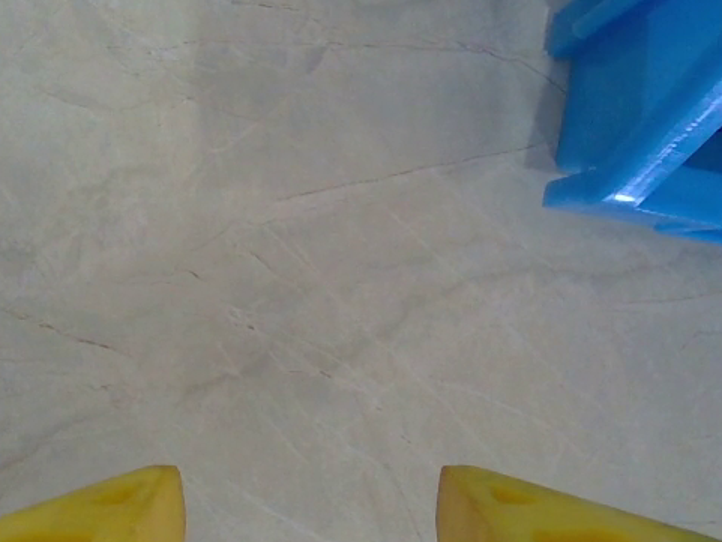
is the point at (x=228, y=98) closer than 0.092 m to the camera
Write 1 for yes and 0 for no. 0
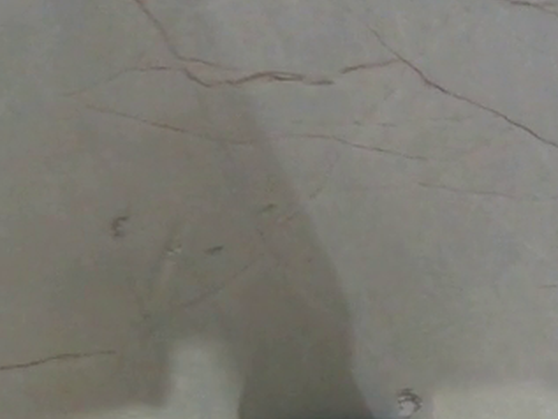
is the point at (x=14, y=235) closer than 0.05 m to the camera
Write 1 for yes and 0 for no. 0
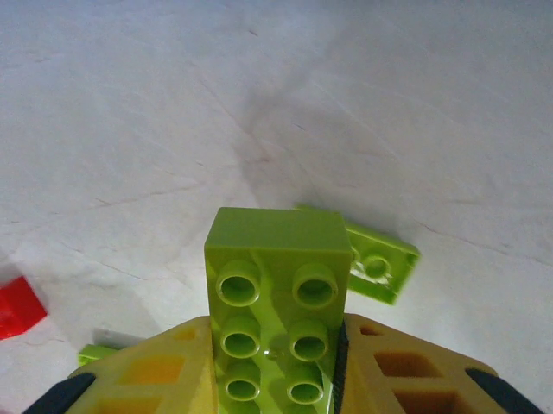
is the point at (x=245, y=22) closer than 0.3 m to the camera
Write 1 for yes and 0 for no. 1
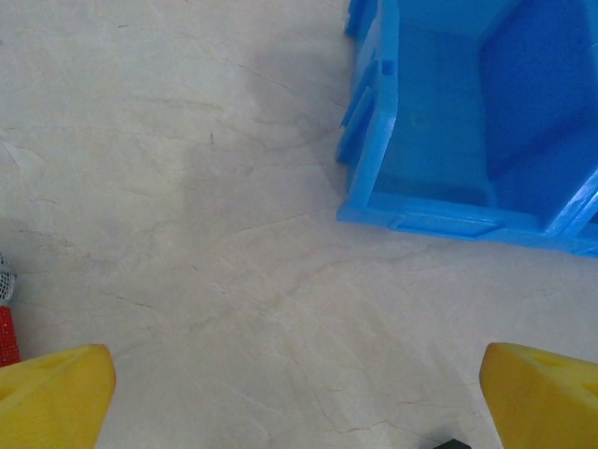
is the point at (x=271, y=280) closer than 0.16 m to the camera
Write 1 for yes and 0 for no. 0
